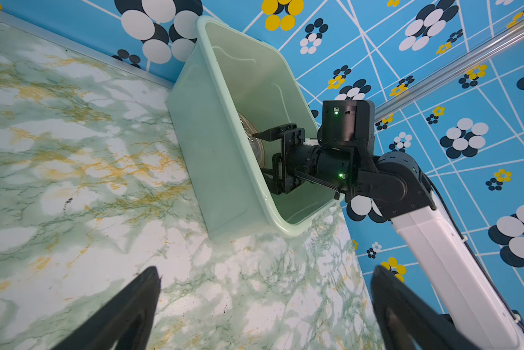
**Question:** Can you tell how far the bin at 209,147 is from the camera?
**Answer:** About 13.8 in.

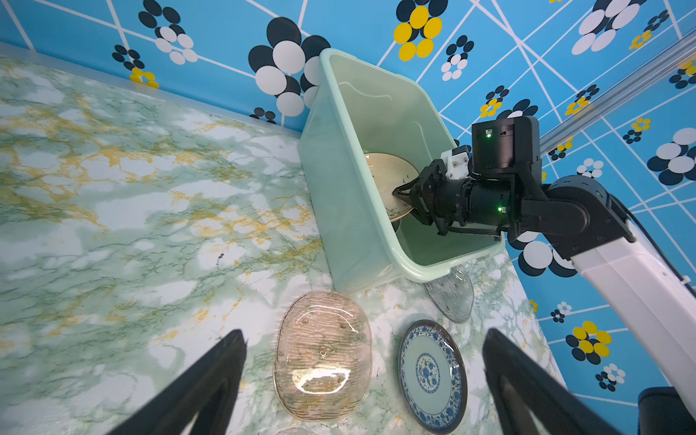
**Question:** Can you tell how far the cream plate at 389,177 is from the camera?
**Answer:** About 18.8 in.

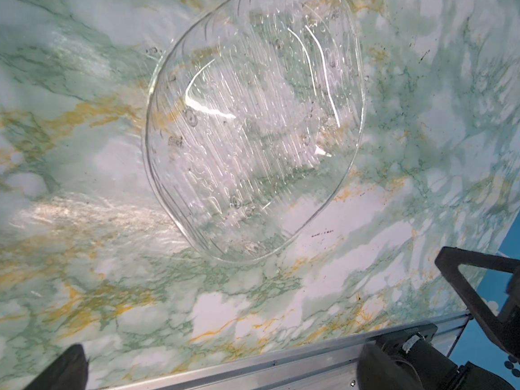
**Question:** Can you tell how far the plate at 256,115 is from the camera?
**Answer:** About 7.2 in.

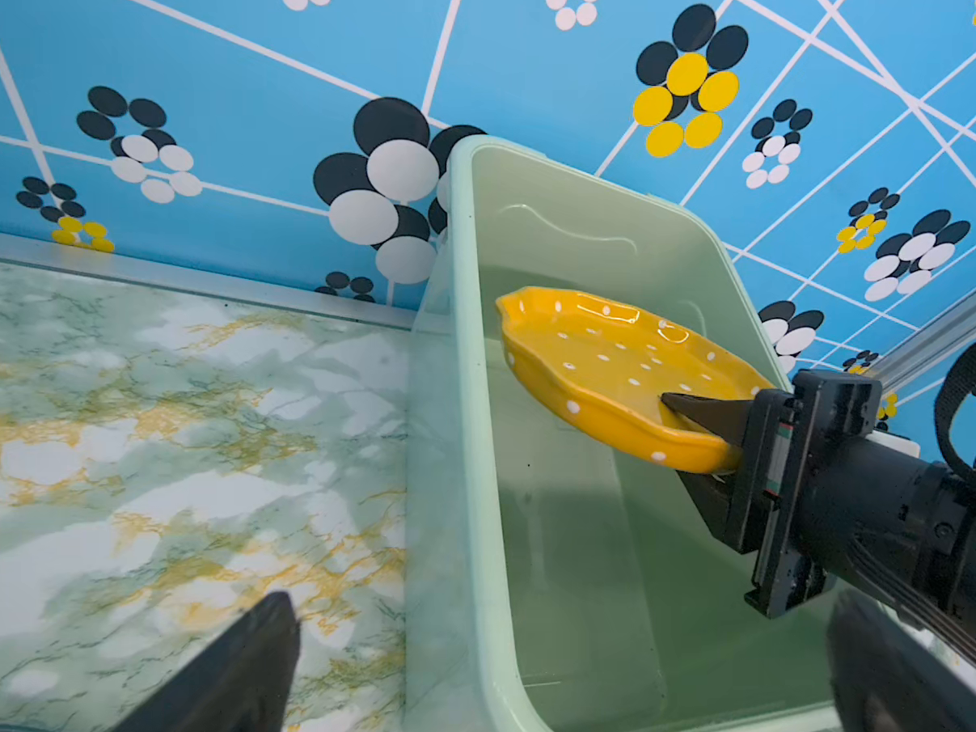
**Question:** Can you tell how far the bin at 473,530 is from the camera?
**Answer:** About 8.6 in.

